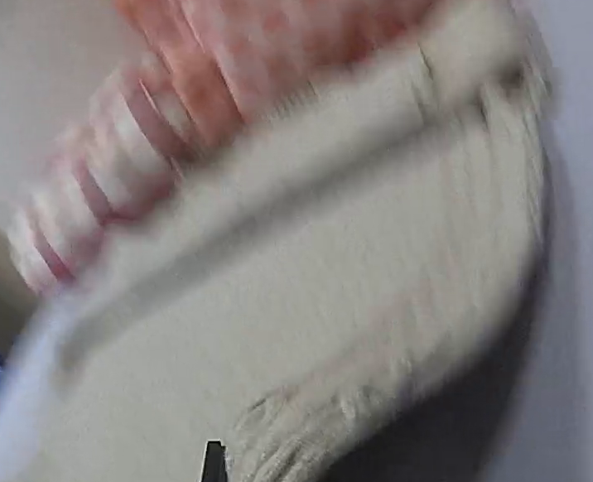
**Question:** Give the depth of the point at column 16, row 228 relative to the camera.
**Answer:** 26.5 inches

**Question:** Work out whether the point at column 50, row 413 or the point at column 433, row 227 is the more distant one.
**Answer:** the point at column 50, row 413

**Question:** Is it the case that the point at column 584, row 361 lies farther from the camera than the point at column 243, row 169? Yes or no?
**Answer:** no

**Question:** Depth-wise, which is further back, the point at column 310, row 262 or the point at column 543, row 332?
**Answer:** the point at column 310, row 262

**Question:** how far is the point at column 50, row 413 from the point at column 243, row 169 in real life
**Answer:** 12.6 inches

